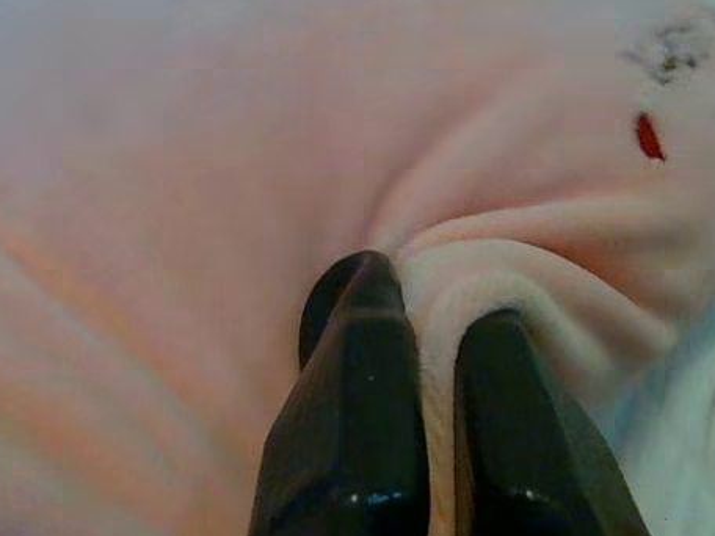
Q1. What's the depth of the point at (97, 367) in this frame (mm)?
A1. About 91 millimetres

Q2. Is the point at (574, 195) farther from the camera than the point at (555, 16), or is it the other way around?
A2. The point at (555, 16)

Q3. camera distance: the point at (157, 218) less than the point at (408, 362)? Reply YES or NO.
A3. NO

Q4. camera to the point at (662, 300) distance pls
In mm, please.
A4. About 125 millimetres

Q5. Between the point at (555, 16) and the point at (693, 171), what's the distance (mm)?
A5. About 46 millimetres

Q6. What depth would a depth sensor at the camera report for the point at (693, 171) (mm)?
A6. About 130 millimetres

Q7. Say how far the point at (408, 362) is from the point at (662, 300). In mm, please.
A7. About 77 millimetres

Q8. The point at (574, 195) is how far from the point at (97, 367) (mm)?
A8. About 87 millimetres

